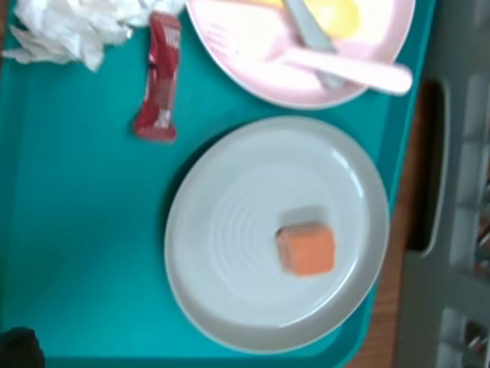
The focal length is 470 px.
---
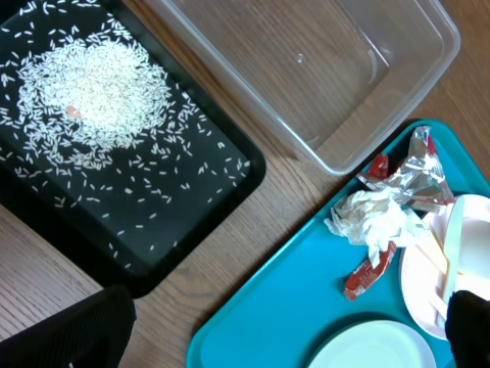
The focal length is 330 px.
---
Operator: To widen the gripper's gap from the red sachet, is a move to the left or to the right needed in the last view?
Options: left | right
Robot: left
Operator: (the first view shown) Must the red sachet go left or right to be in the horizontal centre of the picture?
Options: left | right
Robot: right
